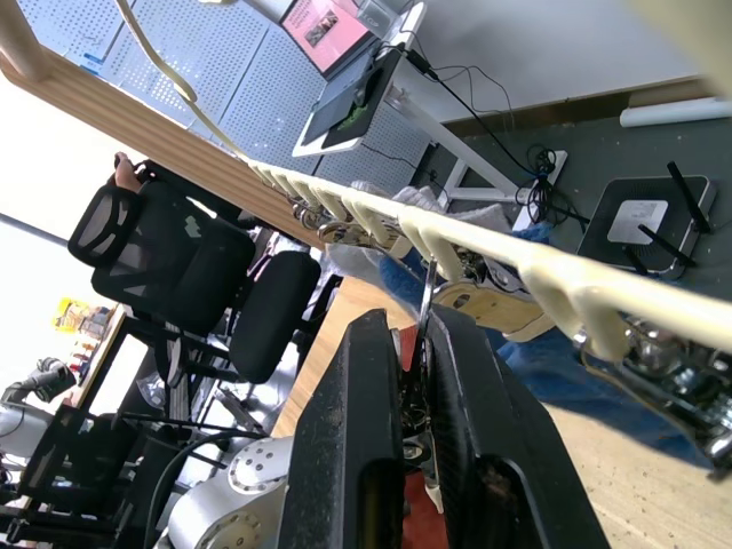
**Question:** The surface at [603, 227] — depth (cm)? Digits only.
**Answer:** 116

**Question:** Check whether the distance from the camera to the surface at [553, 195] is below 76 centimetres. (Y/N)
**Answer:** N

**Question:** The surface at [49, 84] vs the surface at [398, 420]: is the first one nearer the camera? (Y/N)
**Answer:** N

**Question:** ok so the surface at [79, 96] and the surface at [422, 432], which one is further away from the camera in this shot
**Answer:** surface at [79, 96]

